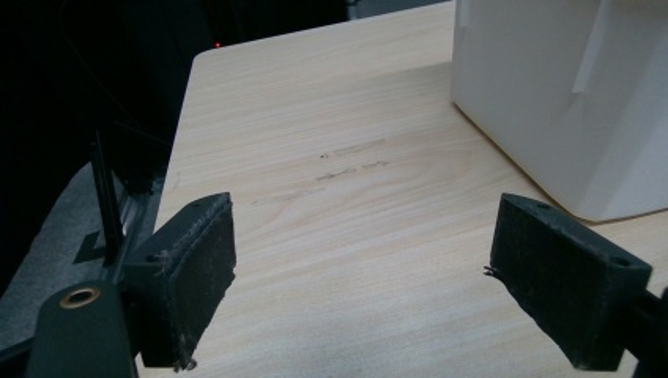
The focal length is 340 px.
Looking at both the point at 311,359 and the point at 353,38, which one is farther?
the point at 353,38

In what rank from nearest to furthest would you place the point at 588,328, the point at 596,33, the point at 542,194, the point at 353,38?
the point at 588,328 → the point at 596,33 → the point at 542,194 → the point at 353,38

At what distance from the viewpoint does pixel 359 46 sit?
1.376 feet

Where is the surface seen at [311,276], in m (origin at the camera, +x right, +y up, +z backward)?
(-0.013, -0.050, -0.196)

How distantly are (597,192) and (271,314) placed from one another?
0.18 m

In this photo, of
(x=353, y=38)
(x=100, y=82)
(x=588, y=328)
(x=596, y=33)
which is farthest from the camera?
(x=100, y=82)

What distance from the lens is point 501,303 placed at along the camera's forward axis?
169 millimetres

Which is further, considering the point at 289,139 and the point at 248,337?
the point at 289,139

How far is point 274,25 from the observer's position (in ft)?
3.65

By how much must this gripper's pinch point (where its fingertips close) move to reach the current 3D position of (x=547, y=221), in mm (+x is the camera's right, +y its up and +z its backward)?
(43, 0, 30)

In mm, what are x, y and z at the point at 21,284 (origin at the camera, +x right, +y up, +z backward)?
(-886, -269, -962)

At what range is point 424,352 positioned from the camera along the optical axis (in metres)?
0.16

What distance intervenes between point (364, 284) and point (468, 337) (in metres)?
0.06

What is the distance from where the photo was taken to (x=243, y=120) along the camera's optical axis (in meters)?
0.33

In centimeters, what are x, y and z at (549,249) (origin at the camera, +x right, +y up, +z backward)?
(5.1, -1.4, -8.1)

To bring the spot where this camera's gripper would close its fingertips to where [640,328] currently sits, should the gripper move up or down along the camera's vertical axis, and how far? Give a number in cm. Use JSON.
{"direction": "down", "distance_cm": 1.9}

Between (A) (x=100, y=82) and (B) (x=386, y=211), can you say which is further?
(A) (x=100, y=82)

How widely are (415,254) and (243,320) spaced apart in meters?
0.10

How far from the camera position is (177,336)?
0.07 metres

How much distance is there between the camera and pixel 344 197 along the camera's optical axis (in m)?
0.24

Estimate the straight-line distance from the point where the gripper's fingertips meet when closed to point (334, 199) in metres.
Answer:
0.12

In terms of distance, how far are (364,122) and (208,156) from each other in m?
0.14

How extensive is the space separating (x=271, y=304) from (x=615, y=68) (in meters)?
0.20

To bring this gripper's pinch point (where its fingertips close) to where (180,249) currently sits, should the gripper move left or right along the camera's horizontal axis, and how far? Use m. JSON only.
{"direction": "left", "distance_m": 0.042}

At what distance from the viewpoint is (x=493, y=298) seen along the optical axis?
0.563 ft

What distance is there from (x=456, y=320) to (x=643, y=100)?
128mm

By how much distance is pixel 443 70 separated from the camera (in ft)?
1.14
